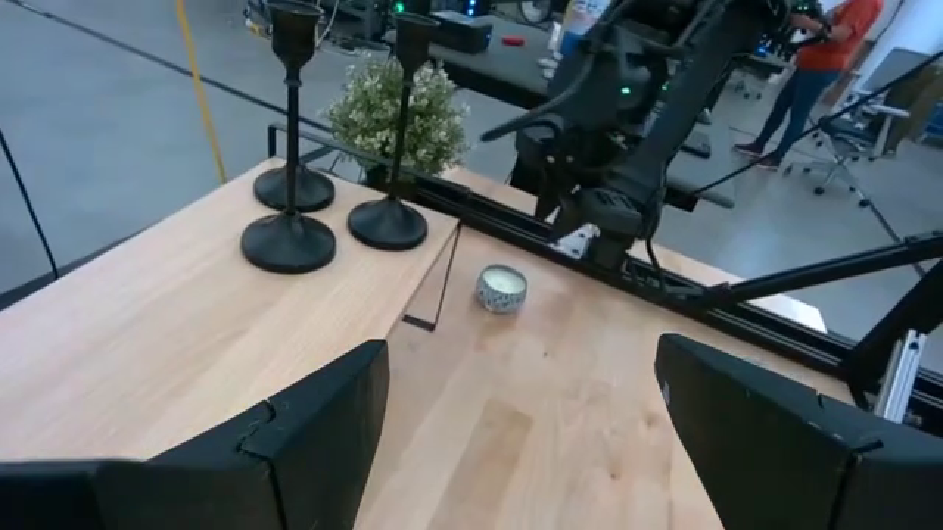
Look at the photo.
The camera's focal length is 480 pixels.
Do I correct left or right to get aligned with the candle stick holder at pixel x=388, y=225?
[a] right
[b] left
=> [b]
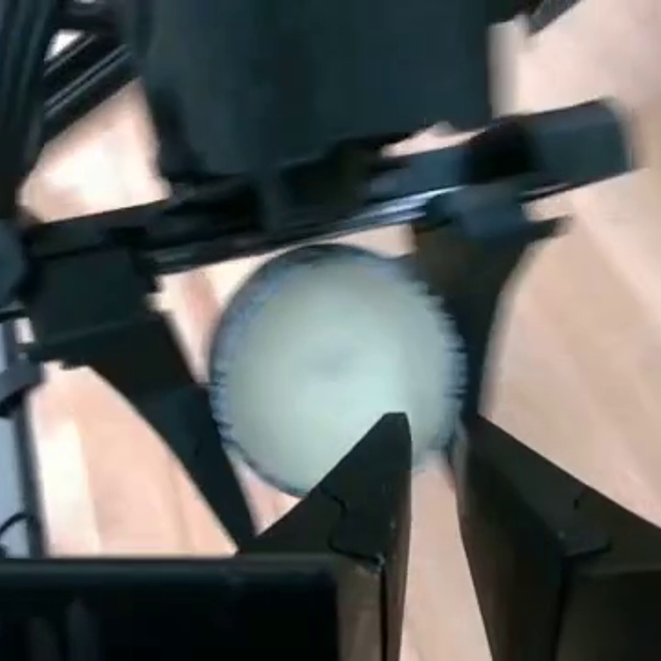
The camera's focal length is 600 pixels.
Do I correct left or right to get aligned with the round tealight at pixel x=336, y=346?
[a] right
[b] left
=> [b]
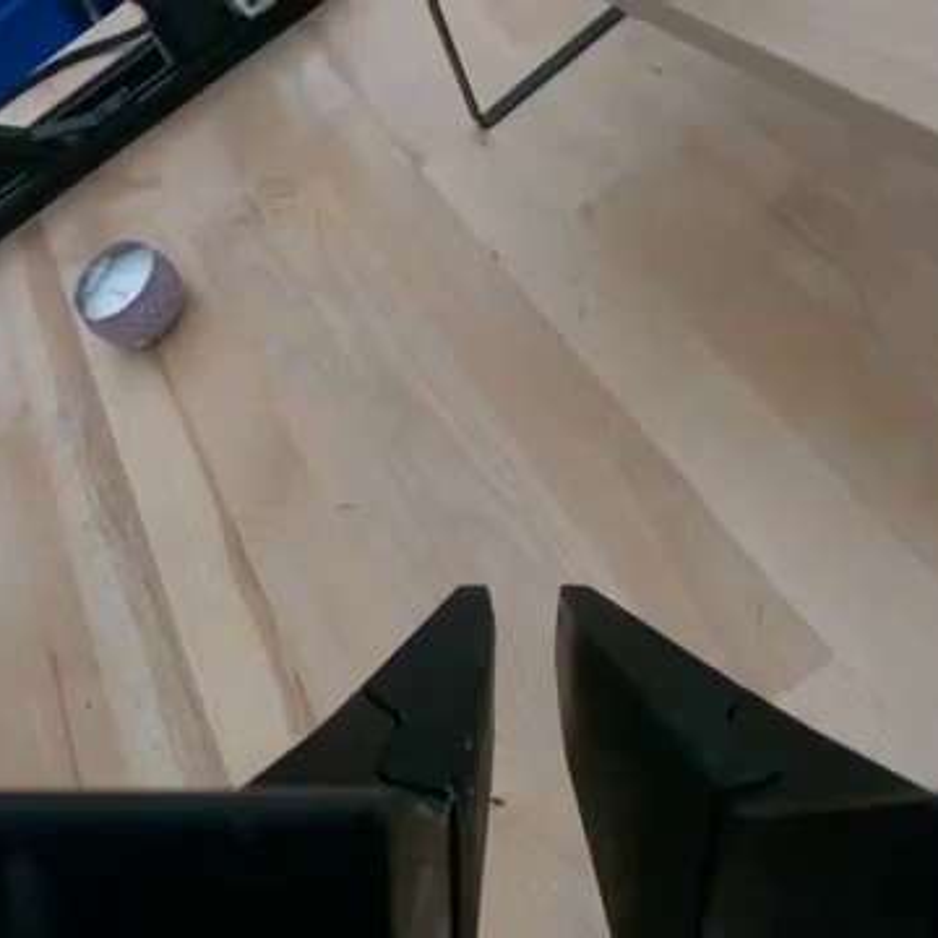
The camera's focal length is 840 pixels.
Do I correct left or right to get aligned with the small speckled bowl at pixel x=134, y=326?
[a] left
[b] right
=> [a]
